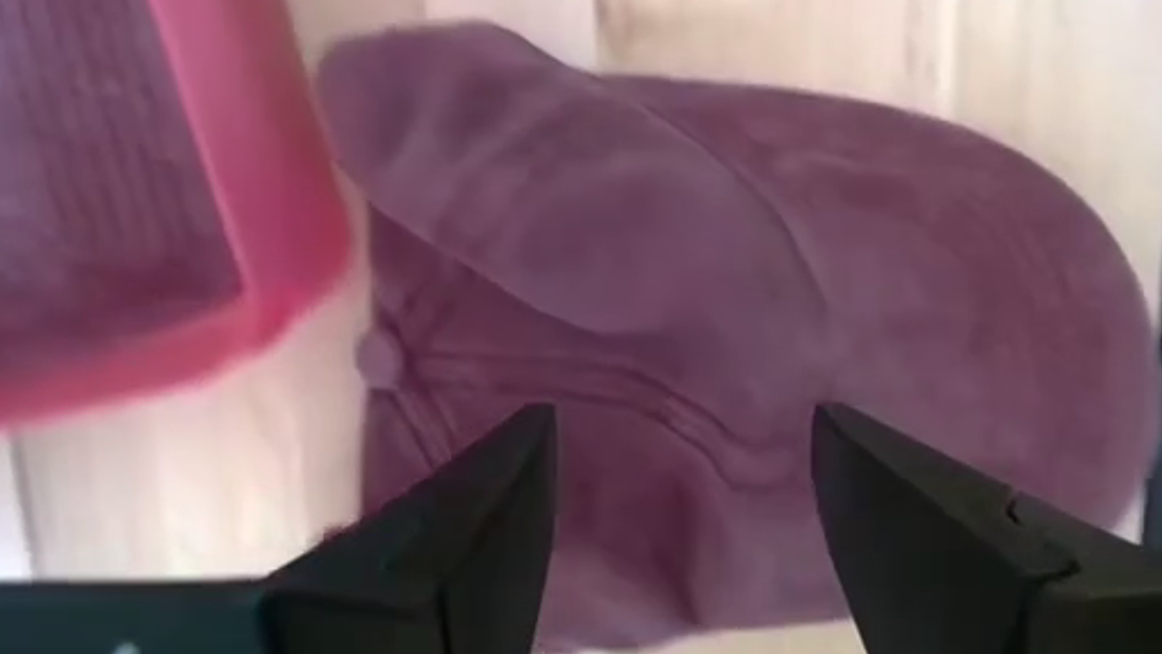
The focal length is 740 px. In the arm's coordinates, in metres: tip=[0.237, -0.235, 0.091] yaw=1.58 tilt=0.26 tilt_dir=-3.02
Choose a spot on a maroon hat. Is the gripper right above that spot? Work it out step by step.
Maroon hat: at (753, 329)
Spot straight below the gripper: (674, 371)
Gap right in the picture ≈ 0.018 m
Gap up in the picture ≈ 0.011 m
Picture right, in the arm's axes = (cos(yaw), sin(yaw)) = (cos(1.58), sin(1.58)) = (-0.009, 1.000)
Picture up, in the arm's axes = (-sin(yaw), cos(yaw)) = (-1.000, -0.009)
Move = gap right · picture right + gap up · picture up = 0.018 · (-0.009, 1.000) + 0.011 · (-1.000, -0.009) = (-0.011, 0.018) m
New position = tip + move = (0.237, -0.235) + (-0.011, 0.018) = (0.226, -0.217) m
Distance to move = √((-0.011)² + 0.018²) = 0.021 m
Lined up (within 0.02 m)? 0.021 ≥ 0.02, so no
